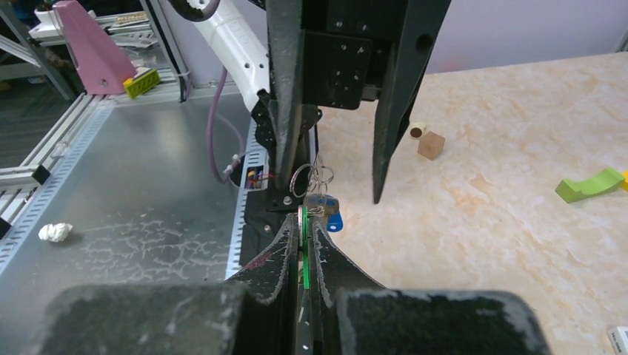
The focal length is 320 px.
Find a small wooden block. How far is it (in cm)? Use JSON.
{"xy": [432, 142], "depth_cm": 51.5}
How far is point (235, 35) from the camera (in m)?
0.43
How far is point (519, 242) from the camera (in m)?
0.41
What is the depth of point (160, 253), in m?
0.46
